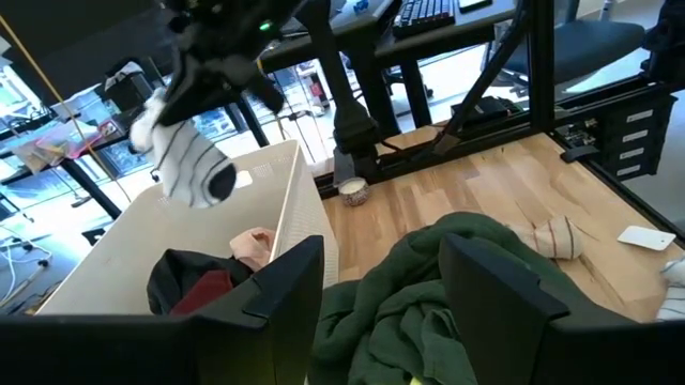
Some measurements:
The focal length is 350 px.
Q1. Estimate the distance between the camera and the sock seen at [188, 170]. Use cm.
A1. The z-distance from the camera to the sock seen at [188, 170] is 36.6cm.

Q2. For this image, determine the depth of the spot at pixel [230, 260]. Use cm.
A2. Measured from the camera, the spot at pixel [230, 260] is 45.2cm away.

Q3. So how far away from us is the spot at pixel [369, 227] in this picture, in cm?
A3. The image puts the spot at pixel [369, 227] at a depth of 66.6cm.

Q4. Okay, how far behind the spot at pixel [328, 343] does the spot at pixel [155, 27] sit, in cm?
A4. The depth offset of the spot at pixel [155, 27] relative to the spot at pixel [328, 343] is 249.8cm.

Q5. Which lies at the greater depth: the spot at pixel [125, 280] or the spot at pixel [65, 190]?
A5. Between the spot at pixel [125, 280] and the spot at pixel [65, 190], the object deeper in the scene is the spot at pixel [65, 190].

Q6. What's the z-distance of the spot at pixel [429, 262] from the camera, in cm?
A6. The spot at pixel [429, 262] lies at roughly 38.9cm from the camera.

